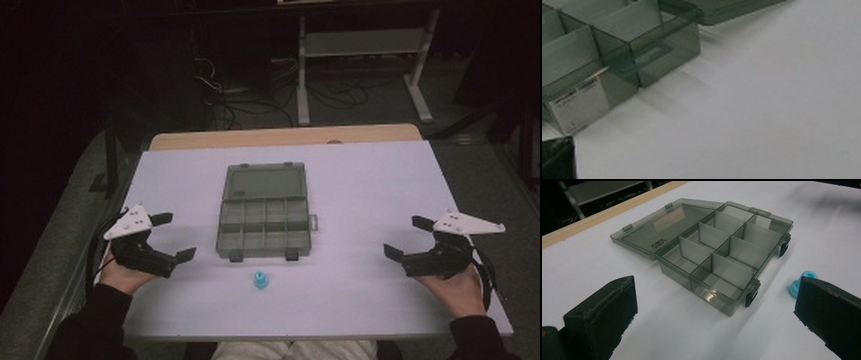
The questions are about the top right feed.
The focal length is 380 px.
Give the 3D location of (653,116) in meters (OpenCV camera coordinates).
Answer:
(-0.032, 0.019, 0.257)

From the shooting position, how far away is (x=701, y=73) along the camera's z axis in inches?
11.47

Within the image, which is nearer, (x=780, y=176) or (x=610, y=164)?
(x=780, y=176)

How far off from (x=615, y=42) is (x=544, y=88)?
6.1 centimetres

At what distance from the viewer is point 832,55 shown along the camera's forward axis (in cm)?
29.0

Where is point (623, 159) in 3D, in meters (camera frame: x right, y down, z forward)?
(-0.047, 0.043, 0.229)

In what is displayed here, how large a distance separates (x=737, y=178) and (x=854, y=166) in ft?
0.215

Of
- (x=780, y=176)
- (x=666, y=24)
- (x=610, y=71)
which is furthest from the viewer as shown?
(x=666, y=24)

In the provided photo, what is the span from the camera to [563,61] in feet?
0.912

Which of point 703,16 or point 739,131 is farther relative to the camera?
point 703,16

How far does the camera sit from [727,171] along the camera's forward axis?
211 millimetres

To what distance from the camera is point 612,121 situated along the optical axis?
0.850 ft

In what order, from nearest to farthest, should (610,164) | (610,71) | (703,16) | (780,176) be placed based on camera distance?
(780,176) < (610,164) < (610,71) < (703,16)

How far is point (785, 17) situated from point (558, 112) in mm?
215

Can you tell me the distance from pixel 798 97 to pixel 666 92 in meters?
0.094

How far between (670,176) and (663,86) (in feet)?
0.289

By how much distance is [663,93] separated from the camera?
27.7 centimetres

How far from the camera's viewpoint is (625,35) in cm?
30.7

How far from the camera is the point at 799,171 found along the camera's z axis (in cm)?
20.3

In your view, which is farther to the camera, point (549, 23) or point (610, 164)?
point (549, 23)

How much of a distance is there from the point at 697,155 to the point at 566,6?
180 millimetres

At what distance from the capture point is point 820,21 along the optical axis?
33.5 cm

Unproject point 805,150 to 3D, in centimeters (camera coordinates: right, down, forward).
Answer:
(6.1, 3.6, 21.5)
